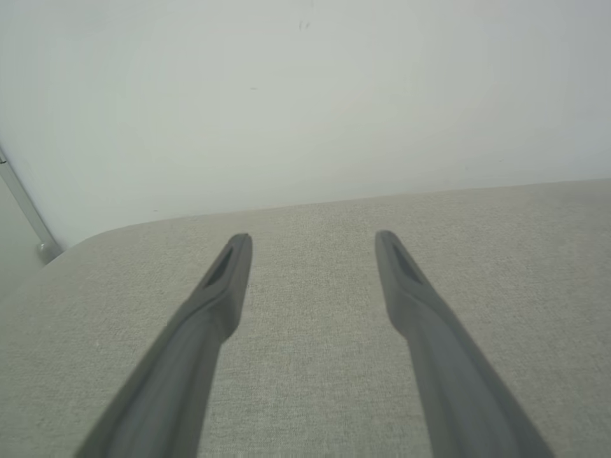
**Question:** Give the depth of point column 46, row 35 relative to the camera.
**Answer:** 21.9 inches

**Question:** What distance separates point column 499, row 138 from the camera?
**Answer:** 23.1 inches

**Question:** Is point column 574, row 57 less than 41 inches out from the lens?
**Answer:** Yes

**Question:** Can you estimate how far point column 574, row 57 is from point column 499, row 138?
**Answer:** 7.3 inches

**Question:** I want to know how far point column 467, row 59 is from the camera.
**Answer:** 20.7 inches

